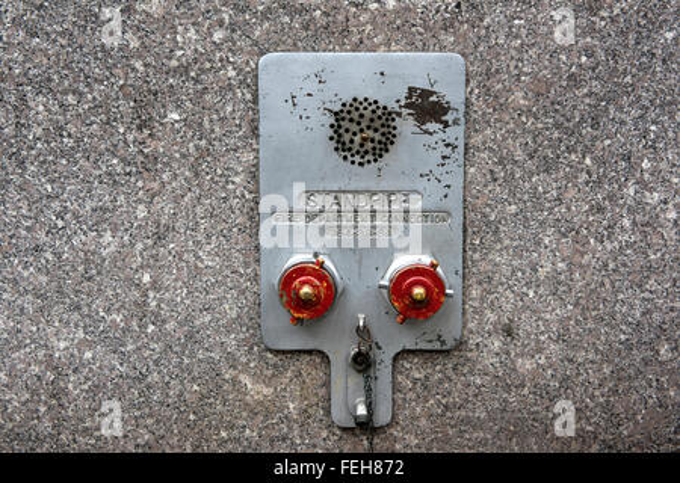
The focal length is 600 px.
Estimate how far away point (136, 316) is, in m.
1.00
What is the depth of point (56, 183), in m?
0.98
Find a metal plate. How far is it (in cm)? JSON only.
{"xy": [395, 174], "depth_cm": 95.5}
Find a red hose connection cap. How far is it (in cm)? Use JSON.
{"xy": [307, 290], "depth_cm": 90.6}
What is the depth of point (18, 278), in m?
0.99
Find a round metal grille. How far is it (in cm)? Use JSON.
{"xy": [363, 130], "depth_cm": 95.1}
